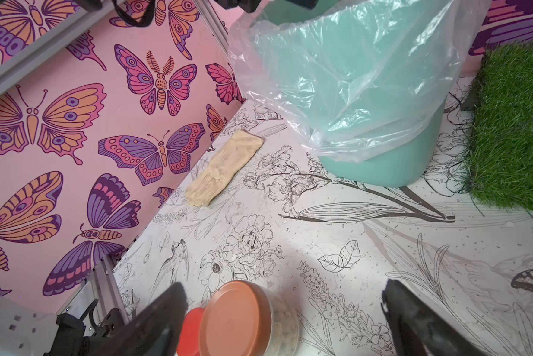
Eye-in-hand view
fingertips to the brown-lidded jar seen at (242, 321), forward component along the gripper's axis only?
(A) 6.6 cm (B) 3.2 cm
(A) 6.6 cm
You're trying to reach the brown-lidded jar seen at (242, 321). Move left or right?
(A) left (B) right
(A) left
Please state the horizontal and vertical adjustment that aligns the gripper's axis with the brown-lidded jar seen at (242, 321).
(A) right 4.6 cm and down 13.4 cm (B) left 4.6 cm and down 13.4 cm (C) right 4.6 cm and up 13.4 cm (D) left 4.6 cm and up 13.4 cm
(B) left 4.6 cm and down 13.4 cm
